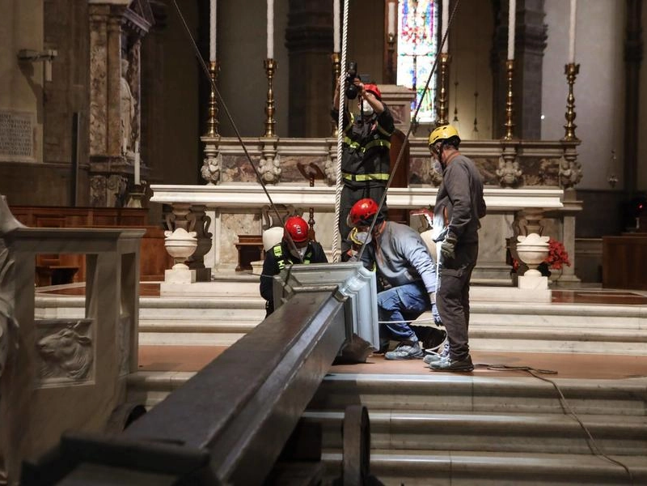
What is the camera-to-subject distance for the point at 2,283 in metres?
5.42

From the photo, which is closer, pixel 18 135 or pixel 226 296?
pixel 226 296

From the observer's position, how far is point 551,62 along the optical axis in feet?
70.3

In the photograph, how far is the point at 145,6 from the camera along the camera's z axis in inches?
687

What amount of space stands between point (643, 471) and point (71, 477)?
385 cm

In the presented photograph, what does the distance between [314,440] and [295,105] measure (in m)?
17.3

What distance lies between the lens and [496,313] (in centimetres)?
801

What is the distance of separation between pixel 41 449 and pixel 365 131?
3989 mm

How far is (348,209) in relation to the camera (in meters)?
8.12

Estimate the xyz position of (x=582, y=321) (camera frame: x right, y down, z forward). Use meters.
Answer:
(2.32, 0.70, 7.94)

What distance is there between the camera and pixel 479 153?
43.7 feet

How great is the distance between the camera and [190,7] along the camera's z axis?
22.1m

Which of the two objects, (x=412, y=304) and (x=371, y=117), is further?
(x=371, y=117)

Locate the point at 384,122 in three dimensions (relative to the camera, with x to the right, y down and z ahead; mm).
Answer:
(536, -1054, 7811)

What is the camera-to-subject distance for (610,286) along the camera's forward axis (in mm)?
12457

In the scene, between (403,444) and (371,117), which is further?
(371,117)

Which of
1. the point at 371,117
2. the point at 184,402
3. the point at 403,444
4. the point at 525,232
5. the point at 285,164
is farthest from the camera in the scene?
the point at 285,164

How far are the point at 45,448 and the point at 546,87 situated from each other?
59.3 feet

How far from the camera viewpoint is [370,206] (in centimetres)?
678

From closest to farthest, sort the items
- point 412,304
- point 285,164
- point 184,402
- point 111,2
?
point 184,402, point 412,304, point 285,164, point 111,2

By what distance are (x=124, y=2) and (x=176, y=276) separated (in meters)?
8.48

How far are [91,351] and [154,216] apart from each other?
1233 cm

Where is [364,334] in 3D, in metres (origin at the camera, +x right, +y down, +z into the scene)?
(0.26, 0.58, 5.72)
